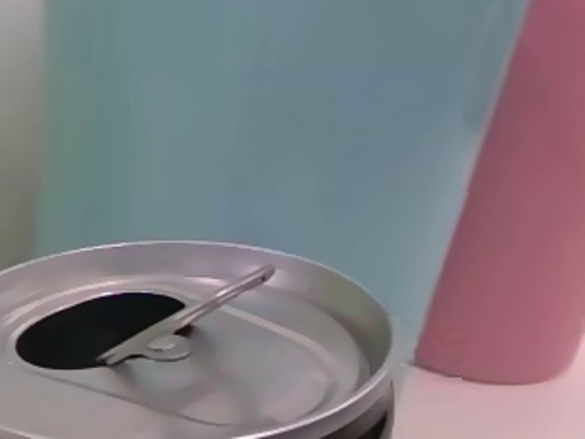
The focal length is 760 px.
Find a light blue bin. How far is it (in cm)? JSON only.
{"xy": [339, 70], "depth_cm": 19.3}
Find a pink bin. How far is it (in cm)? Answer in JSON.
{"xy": [560, 176], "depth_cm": 35.4}
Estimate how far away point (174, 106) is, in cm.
20.4
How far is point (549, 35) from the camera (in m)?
0.328
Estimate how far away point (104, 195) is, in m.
0.231
